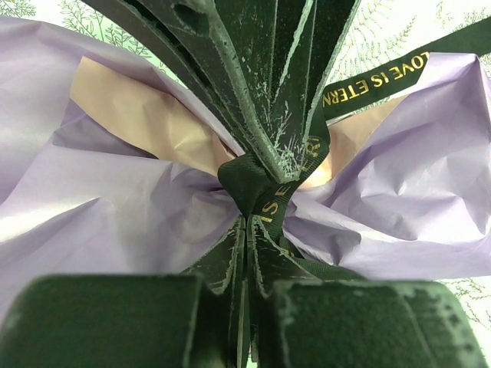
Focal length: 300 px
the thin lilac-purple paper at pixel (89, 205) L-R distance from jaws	Left by 5.3 centimeters.
